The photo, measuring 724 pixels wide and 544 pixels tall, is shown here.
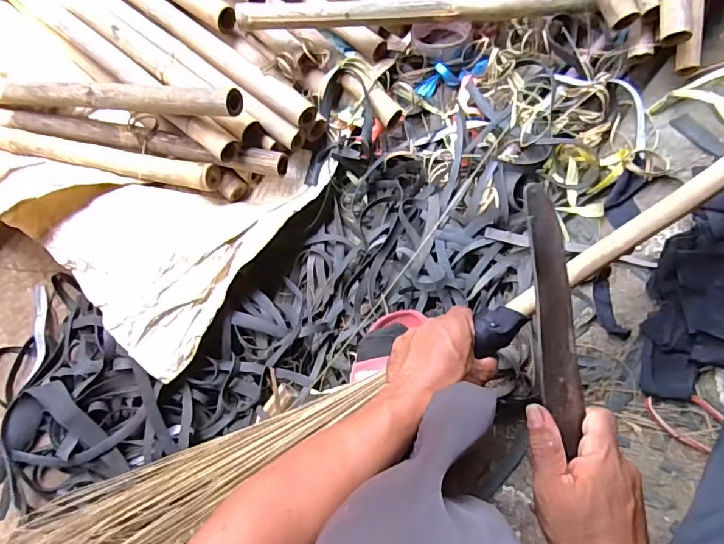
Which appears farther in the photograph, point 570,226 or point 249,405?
point 249,405

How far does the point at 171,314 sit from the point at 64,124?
1.283ft

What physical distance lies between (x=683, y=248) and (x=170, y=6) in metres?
0.80

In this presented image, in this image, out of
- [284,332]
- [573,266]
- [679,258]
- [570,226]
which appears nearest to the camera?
[573,266]

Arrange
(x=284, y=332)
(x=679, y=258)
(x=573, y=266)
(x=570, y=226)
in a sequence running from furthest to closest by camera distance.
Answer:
(x=284, y=332) → (x=570, y=226) → (x=679, y=258) → (x=573, y=266)

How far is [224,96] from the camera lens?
0.64m

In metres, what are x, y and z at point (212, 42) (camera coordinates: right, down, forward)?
(-0.225, -0.343, 0.731)

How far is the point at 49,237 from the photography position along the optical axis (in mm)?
695

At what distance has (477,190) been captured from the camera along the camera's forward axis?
0.66m

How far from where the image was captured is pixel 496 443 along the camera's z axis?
603 millimetres

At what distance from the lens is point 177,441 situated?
0.69 metres

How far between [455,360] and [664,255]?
31.3 centimetres

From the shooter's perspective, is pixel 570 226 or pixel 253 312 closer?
pixel 570 226

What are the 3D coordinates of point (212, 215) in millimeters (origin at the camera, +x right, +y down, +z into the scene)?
(-231, -86, 739)

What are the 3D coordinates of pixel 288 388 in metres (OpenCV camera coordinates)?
(-0.109, 0.172, 0.706)

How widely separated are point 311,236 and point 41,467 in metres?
0.54

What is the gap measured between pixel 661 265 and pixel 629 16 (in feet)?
1.01

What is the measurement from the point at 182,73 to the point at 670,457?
2.783ft

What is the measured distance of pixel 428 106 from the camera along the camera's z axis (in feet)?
2.41

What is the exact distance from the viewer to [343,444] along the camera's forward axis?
381 mm

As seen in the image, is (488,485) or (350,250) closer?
(488,485)

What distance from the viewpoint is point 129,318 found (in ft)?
2.21

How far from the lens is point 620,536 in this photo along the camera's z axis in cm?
34.1
